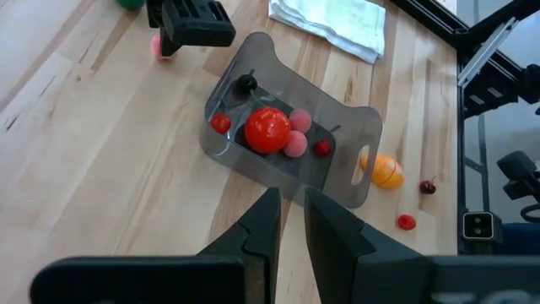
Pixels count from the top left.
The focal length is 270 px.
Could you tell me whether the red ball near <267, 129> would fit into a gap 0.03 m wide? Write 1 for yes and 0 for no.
0

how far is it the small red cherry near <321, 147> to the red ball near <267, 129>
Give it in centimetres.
Close to 9.7 cm.

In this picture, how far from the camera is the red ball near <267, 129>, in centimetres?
Its depth is about 31.6 cm.

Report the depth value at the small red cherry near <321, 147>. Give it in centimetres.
I'd say 37.6 cm.

